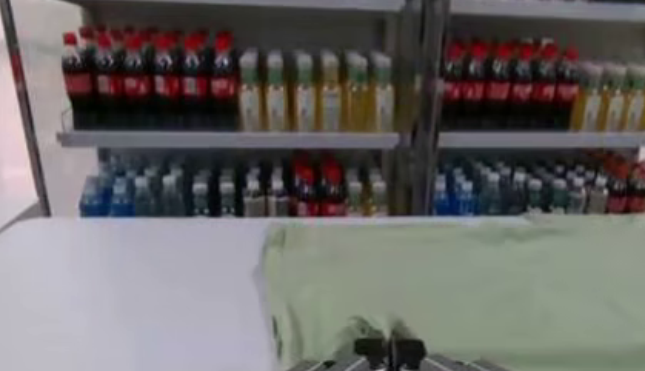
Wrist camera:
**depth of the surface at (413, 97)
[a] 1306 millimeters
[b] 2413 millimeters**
[a] 1306 millimeters

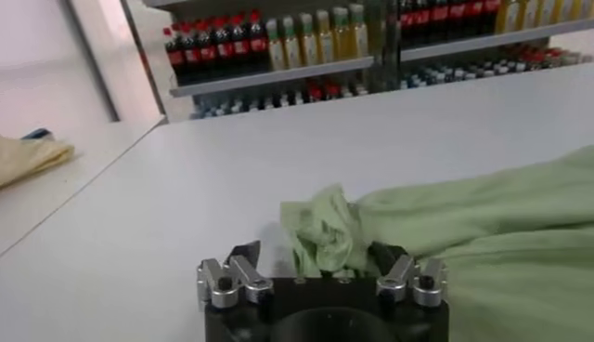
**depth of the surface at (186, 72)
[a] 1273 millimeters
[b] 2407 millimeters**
[a] 1273 millimeters

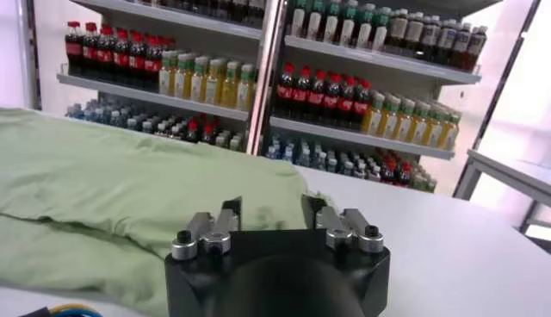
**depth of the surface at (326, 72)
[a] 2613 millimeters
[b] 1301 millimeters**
[b] 1301 millimeters

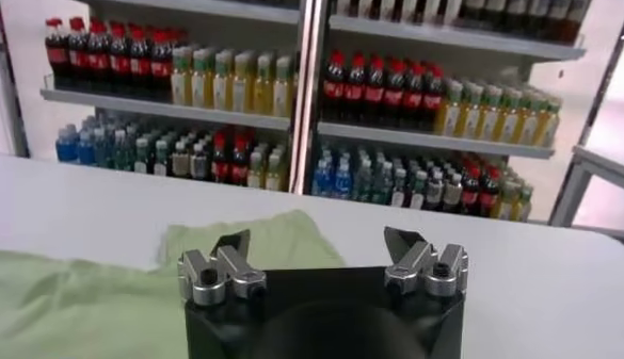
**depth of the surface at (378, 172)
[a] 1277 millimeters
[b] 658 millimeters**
[a] 1277 millimeters

